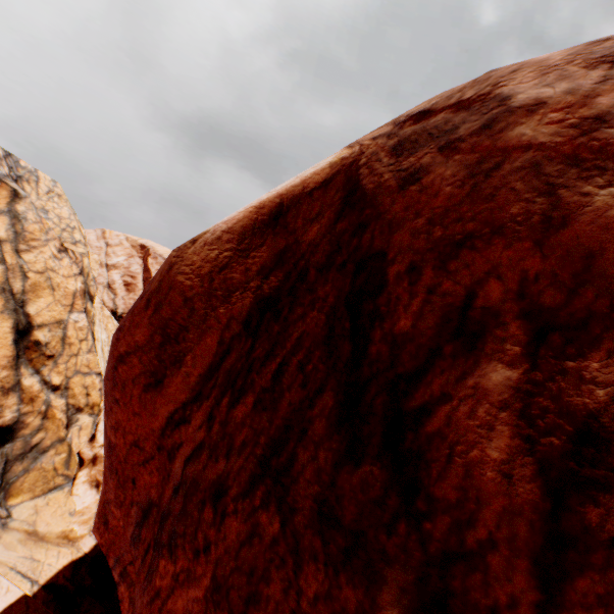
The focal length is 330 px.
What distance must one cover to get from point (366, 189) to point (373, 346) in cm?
118

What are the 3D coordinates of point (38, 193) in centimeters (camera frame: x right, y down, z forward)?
(-1779, -756, 2183)

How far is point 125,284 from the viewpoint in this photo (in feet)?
123

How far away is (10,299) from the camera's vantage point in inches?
673

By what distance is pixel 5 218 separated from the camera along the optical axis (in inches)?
681

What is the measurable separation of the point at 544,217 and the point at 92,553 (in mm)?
24452

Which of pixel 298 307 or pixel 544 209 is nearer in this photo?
pixel 544 209

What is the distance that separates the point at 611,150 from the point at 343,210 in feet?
5.04

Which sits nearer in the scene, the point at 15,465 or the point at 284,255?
the point at 284,255

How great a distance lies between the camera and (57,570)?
1599cm

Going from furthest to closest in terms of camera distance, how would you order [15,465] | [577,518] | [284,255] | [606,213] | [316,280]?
[15,465], [284,255], [316,280], [606,213], [577,518]

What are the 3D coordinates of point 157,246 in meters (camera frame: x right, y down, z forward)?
(-18.09, -7.41, 39.82)

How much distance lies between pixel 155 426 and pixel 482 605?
281 centimetres

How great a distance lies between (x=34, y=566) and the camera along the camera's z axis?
15738 millimetres

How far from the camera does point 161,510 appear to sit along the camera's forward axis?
312 cm

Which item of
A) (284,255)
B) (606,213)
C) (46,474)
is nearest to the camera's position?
(606,213)

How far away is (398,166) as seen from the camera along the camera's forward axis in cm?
228

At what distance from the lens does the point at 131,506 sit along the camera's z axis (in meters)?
3.71

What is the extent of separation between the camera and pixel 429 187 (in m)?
2.00

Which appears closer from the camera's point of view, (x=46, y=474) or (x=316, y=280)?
(x=316, y=280)

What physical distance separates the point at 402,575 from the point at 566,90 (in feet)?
8.55

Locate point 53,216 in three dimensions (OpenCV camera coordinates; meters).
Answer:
(-17.15, -6.14, 22.33)

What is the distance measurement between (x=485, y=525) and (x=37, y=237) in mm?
24060
